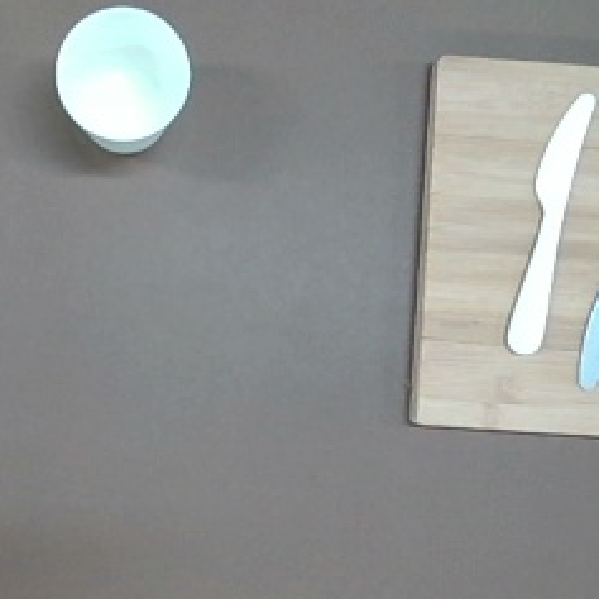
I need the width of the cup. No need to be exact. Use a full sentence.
The cup is roughly 77mm across.

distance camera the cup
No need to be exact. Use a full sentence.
From the lens, the cup is about 572mm away.

